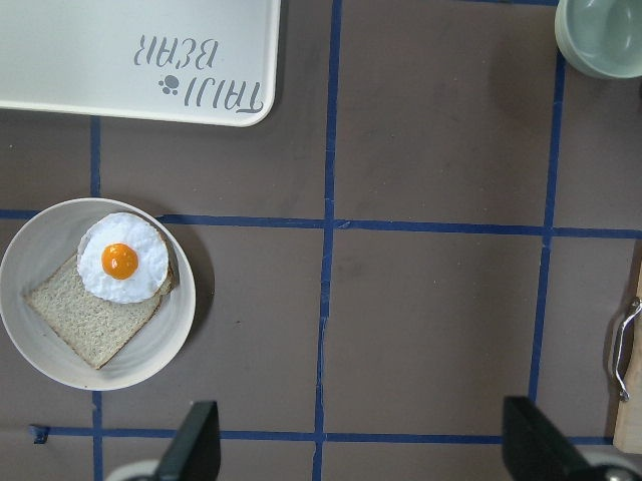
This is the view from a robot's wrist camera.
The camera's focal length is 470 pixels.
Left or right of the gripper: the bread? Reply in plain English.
Left, as far as I can tell.
